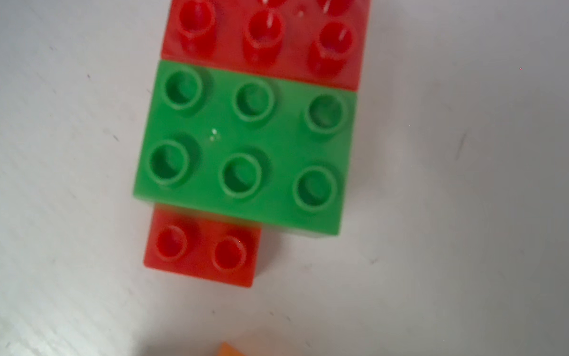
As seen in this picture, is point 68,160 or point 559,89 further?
point 559,89

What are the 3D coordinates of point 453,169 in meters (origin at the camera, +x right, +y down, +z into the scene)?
(0.055, -0.002, 0.121)

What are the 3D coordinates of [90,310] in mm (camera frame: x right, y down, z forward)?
(-64, 41, 92)

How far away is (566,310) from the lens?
0.12 metres

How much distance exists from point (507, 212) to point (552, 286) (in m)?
0.03

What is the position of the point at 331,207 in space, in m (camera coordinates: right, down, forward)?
(0.010, 0.006, 0.073)

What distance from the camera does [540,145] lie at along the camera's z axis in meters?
0.13

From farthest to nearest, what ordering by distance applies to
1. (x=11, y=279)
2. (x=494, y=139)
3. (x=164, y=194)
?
(x=494, y=139), (x=11, y=279), (x=164, y=194)

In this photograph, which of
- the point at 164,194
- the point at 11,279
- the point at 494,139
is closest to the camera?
the point at 164,194

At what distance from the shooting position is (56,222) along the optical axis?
3.75 inches

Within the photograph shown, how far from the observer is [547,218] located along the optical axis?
0.12m

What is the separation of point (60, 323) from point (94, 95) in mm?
74

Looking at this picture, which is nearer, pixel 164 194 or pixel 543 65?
pixel 164 194

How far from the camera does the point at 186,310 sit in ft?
0.32

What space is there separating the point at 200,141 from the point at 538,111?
0.12 metres

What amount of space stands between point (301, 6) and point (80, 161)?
82mm

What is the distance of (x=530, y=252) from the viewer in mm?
120

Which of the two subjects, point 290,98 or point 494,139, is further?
point 494,139

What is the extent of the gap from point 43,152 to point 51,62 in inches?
1.22

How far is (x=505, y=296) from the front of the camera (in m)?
0.12

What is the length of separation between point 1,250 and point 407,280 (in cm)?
13.7

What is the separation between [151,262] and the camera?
0.08 metres

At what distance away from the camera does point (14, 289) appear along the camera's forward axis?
8.9 centimetres
